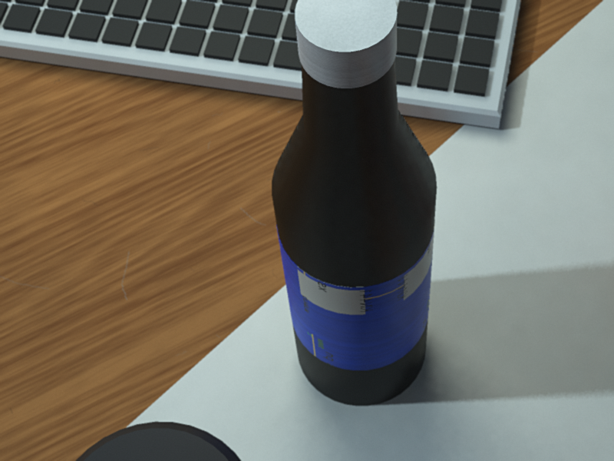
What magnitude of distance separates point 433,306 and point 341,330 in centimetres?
10.0

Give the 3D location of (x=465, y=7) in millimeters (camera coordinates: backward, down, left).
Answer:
(-619, -120, -85)

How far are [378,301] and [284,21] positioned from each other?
0.24 meters

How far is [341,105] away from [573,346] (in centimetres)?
22.8

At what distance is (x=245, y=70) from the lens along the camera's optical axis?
1.988 feet

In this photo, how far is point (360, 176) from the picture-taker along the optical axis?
381 mm

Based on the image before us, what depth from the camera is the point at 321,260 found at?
411mm

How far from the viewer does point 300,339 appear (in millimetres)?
495

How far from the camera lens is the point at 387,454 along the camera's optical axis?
50.9 cm

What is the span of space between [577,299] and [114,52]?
273 millimetres

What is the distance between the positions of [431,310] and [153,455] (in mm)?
187

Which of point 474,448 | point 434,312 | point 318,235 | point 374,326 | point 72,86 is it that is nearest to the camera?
point 318,235

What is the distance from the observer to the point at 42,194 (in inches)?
23.28

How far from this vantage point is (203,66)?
609mm

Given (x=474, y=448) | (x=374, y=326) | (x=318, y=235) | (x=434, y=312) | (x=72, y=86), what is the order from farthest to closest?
(x=72, y=86) → (x=434, y=312) → (x=474, y=448) → (x=374, y=326) → (x=318, y=235)

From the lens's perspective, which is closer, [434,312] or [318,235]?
[318,235]

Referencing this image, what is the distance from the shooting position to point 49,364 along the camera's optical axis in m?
0.54

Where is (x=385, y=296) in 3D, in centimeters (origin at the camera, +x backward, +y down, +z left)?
(-43.3, 2.5, -3.0)

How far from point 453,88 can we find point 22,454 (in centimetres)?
27.5

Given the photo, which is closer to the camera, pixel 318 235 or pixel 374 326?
pixel 318 235

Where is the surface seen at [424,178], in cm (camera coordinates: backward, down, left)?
(-40.4, -1.8, -4.1)

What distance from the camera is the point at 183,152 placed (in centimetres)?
59.9
